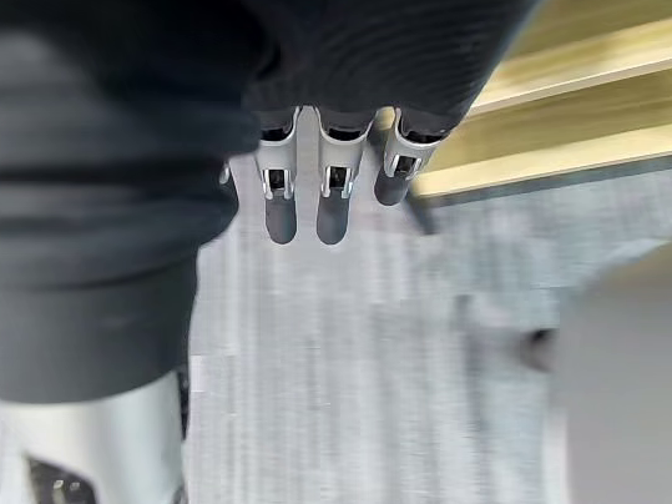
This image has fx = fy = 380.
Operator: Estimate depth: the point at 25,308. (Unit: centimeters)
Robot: around 4.5 centimeters
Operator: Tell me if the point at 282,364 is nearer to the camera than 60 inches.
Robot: yes
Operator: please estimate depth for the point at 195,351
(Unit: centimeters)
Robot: around 71.5 centimeters
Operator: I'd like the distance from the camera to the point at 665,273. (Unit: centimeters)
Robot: around 14.6 centimeters
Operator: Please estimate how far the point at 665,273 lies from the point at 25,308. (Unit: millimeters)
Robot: around 190 millimeters
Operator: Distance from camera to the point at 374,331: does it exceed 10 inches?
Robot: yes
